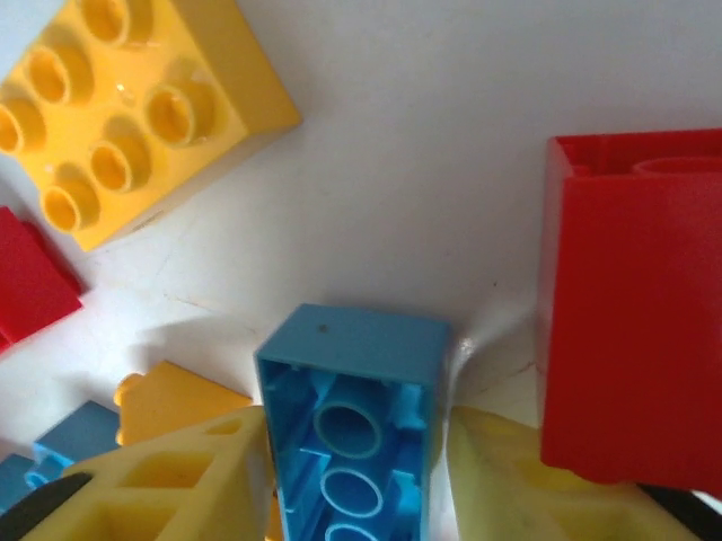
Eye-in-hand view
Q1. In the actual world, the spot at (85,80) is how far from the spot at (199,432)? Use a full sentence.
A1. The distance from the spot at (85,80) to the spot at (199,432) is 6.1 cm.

Q2. camera to the spot at (199,432) distance pls
Use a full sentence.
A2. The range from the camera to the spot at (199,432) is 7.8 cm.

Q3. Let me check the distance from the spot at (247,187) to the spot at (501,473). Use a full sentence.
A3. Between the spot at (247,187) and the spot at (501,473), the distance is 7.0 cm.

Q4. The spot at (247,187) is how far from the camera? Use a full sentence.
A4. The spot at (247,187) lies at roughly 9.1 cm from the camera.

Q5. Camera-to-spot at (85,80) range? Use a full sentence.
A5. Along the camera's viewing axis, the spot at (85,80) is 7.0 cm out.

Q6. how far away is the spot at (501,473) from the camera in this shot
Use a full sentence.
A6. Measured from the camera, the spot at (501,473) is 6.5 cm away.

Q7. Which one is closer to the lens, the spot at (142,269) or the spot at (358,58), in this image? Use a full sentence.
A7. Of the spot at (142,269) and the spot at (358,58), the shallower in depth is the spot at (358,58).

Q8. Find the depth of the spot at (595,493). Use a full sentence.
A8. The estimated depth of the spot at (595,493) from the camera is 6.0 cm.

